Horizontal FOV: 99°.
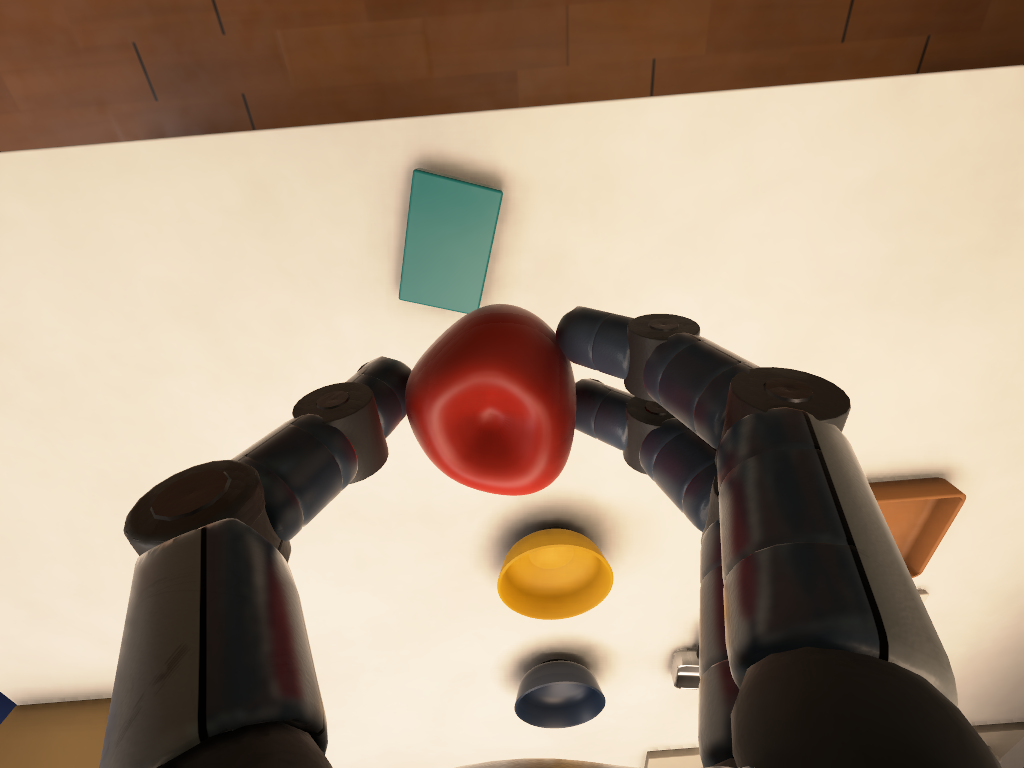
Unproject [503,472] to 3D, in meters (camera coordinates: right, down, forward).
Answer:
(-0.002, 0.022, 0.111)

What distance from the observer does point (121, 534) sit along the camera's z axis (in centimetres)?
45.7

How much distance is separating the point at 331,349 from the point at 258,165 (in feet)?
0.451

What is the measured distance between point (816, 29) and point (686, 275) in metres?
0.906

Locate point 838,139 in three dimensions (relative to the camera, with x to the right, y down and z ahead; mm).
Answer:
(222, -166, 299)

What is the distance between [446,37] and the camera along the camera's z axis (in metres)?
0.834

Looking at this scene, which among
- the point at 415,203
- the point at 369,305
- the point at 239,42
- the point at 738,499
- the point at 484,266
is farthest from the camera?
the point at 239,42

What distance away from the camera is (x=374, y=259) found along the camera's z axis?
32.7 centimetres

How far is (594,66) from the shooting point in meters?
0.865

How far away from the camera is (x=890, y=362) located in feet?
1.274

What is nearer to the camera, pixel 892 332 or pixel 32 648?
pixel 892 332

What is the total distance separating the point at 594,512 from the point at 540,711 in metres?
0.355

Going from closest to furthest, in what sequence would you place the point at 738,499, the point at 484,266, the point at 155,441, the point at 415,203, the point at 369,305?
1. the point at 738,499
2. the point at 415,203
3. the point at 484,266
4. the point at 369,305
5. the point at 155,441

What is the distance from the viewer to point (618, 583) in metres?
0.527

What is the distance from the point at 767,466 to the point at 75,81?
131.7 cm

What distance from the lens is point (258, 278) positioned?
331 millimetres

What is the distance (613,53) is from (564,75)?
3.94 inches

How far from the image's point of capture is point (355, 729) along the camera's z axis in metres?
0.680

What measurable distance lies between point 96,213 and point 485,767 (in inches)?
16.54

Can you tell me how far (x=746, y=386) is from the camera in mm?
76

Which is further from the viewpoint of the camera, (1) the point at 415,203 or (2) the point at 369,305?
(2) the point at 369,305

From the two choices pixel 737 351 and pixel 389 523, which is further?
pixel 389 523

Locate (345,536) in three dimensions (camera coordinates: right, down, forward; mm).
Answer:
(-178, 163, 470)
